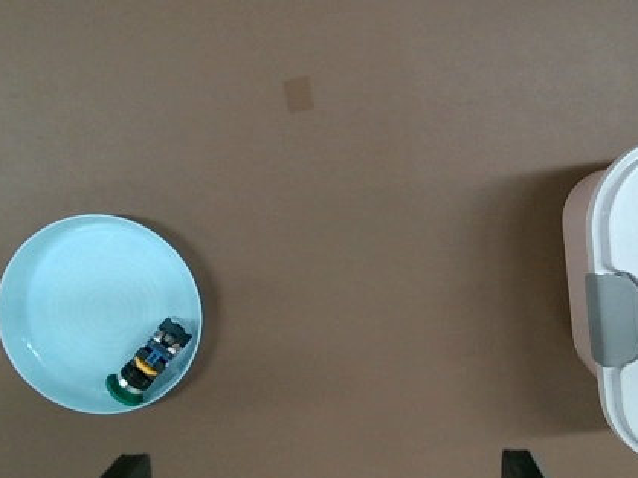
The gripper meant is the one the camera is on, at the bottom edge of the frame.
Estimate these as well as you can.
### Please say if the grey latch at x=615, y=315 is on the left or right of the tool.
My answer: right.

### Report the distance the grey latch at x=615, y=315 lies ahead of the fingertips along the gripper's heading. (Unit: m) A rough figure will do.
Looks like 0.24 meters.

